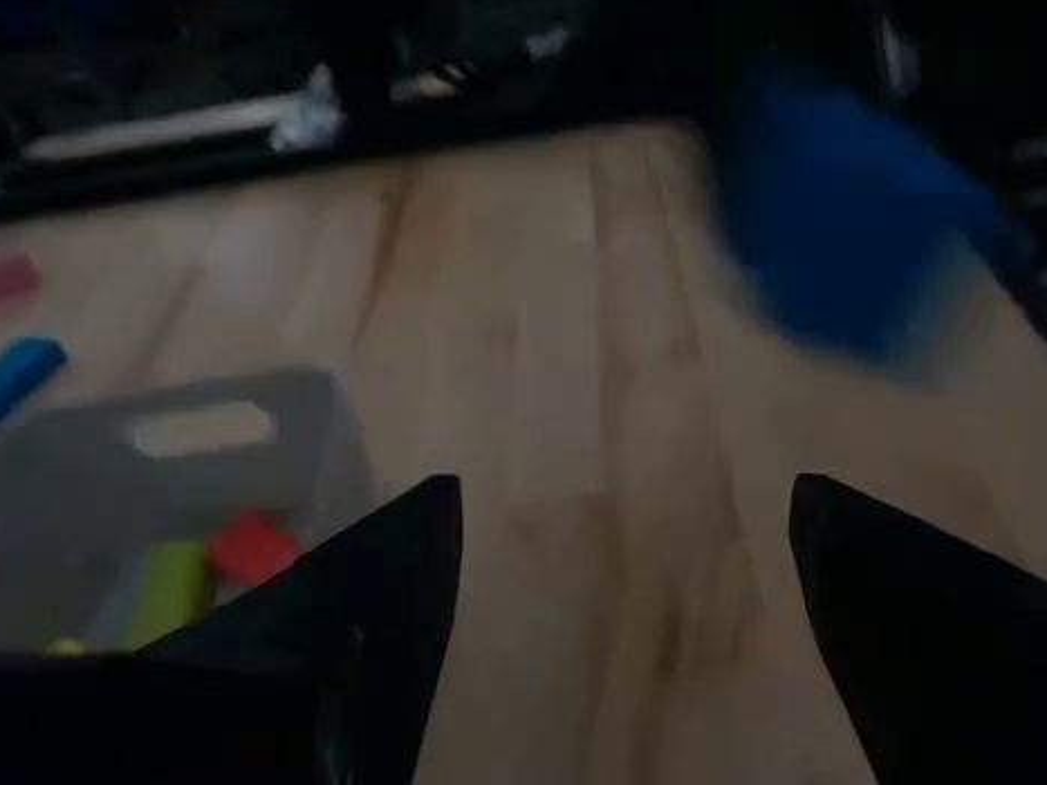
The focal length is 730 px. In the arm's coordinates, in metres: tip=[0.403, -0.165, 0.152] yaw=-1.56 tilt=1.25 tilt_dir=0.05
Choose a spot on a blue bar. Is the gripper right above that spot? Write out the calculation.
Blue bar: at (5, 382)
Spot straight below the gripper: below the image
Offset right in the image ≈ -0.342 m
Offset up in the image ≈ 0.245 m
Image right, in the arm's axes = (cos(yaw), sin(yaw)) = (cos(-1.56), sin(-1.56)) = (0.011, -1.000)
Image up, in the arm's axes = (-sin(yaw), cos(yaw)) = (1.000, 0.011)
Move = offset right * image right + offset up * image up = -0.342 * (0.011, -1.000) + 0.245 * (1.000, 0.011) = (0.241, 0.345) m
Goal = tip + move = (0.403, -0.165) + (0.241, 0.345) = (0.644, 0.180) m
Length of the move = sqrt(0.241^2 + 0.345^2) = 0.421 m
Lined up (within 0.02 m)? 0.421 >= 0.02, so no
